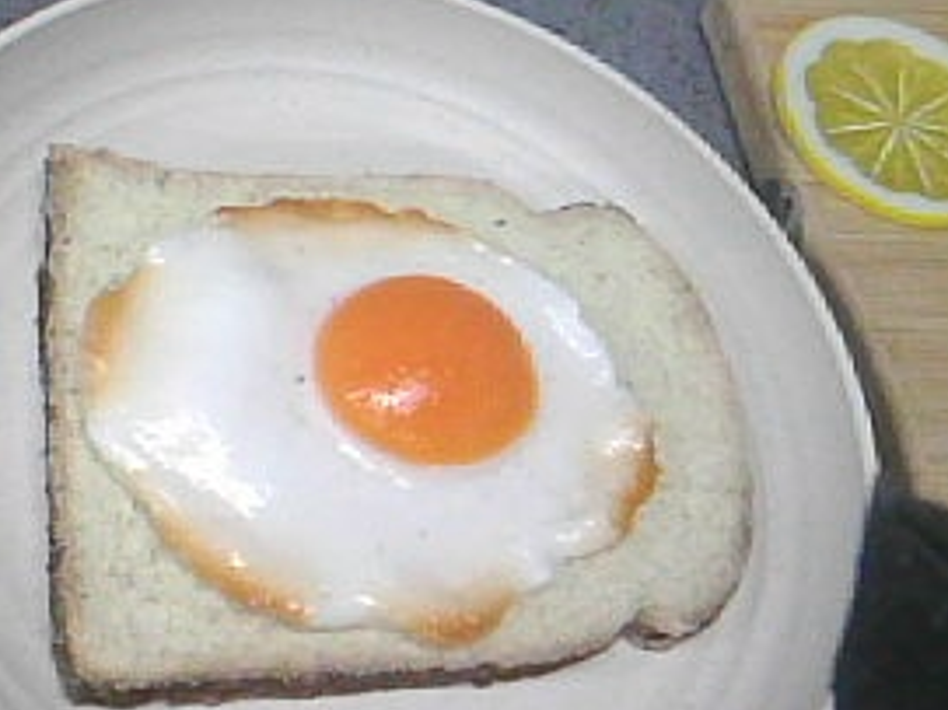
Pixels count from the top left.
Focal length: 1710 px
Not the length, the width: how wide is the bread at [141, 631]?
13.4 cm
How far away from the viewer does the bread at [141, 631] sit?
28.6 cm
